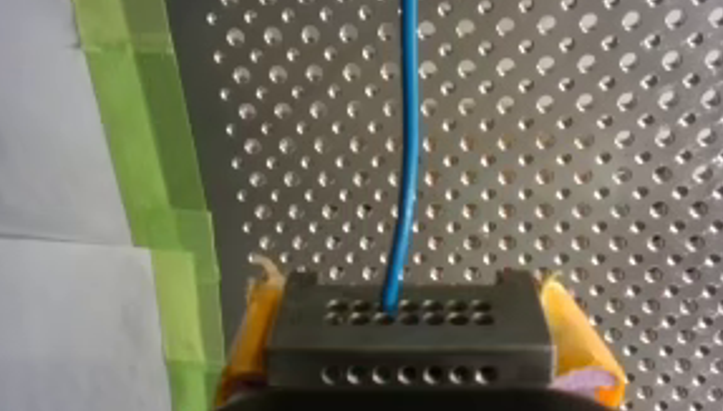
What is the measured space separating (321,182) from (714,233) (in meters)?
0.216

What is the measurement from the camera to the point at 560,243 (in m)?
0.418

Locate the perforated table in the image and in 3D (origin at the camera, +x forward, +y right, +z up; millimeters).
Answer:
(678, 134), at (382, 163, 36)

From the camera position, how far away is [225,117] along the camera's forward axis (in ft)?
1.376

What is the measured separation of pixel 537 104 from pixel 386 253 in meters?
0.122

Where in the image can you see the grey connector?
(409, 349)

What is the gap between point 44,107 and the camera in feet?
1.430

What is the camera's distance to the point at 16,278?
1.626 ft

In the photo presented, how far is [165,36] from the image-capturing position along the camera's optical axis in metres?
0.406

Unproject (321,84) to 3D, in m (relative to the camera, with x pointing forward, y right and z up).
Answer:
(0.403, -0.021, 0.064)

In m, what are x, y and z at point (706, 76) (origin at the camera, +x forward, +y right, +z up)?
(0.368, 0.170, 0.063)

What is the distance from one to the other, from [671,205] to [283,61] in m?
0.220

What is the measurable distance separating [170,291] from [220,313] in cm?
3.4

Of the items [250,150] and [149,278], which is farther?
[149,278]

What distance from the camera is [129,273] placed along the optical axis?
47.5cm

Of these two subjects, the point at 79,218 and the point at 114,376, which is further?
the point at 114,376

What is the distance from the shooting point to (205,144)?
1.407ft

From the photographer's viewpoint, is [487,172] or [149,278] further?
[149,278]

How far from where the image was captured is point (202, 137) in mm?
427
